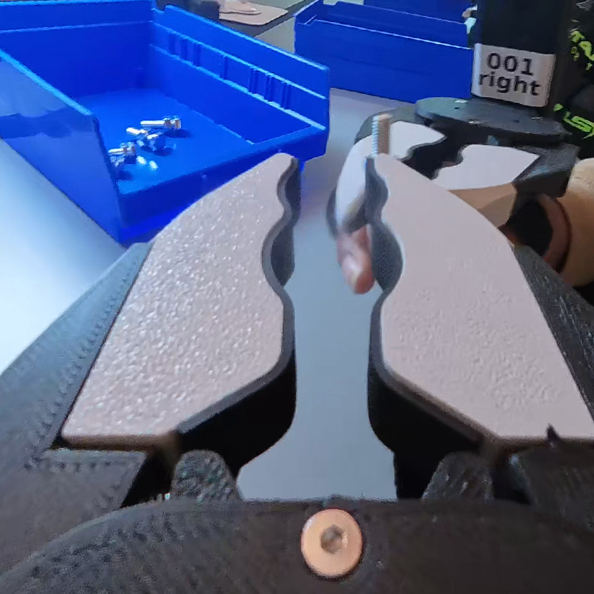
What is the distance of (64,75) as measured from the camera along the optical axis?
52.6 cm

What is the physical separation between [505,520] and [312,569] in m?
0.020

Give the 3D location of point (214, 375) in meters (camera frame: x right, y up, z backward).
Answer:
(-0.011, -0.010, -0.075)

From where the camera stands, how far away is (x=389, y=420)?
0.078 meters

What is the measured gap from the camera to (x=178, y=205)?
1.210ft

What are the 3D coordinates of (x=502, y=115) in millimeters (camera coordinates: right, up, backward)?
(102, 90, -231)

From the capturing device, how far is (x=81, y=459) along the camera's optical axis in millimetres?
68

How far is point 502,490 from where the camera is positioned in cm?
6.8

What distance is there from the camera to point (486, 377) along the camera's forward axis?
0.073m

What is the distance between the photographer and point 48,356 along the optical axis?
79 millimetres

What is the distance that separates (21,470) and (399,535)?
4.4 centimetres

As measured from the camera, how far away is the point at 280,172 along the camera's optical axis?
0.114 meters

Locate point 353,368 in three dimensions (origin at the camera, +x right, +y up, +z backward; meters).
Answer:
(0.035, -0.037, -0.309)

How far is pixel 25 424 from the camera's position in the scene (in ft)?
0.234
